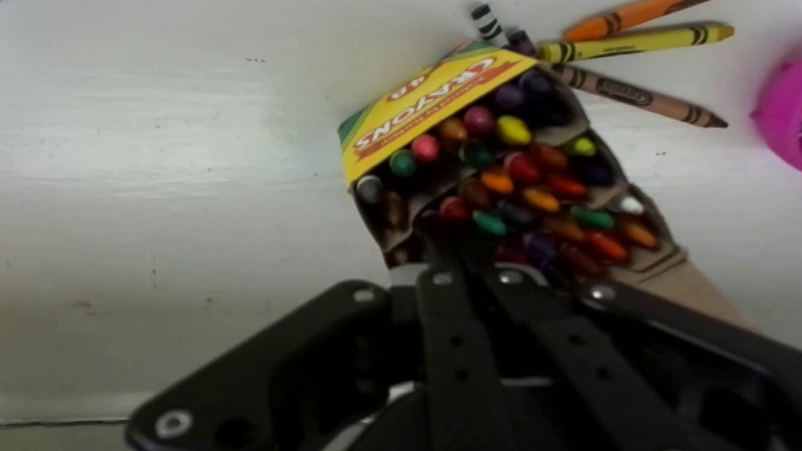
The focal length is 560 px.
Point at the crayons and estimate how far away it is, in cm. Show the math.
Location: (641, 43)
Opposite edges: (540, 54), (732, 31)
Size in the image = sqrt((732 - 540)**2 + (54 - 31)**2) = 193 px
Actual size ~ 8.7 cm
Distance = focal length * actual size / size in the image = 560 * 8.7 / 193 = 25.2 cm
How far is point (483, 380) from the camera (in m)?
0.09
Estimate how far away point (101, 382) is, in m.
0.30
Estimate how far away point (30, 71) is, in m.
0.25
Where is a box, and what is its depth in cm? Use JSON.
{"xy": [434, 108], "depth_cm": 19.2}
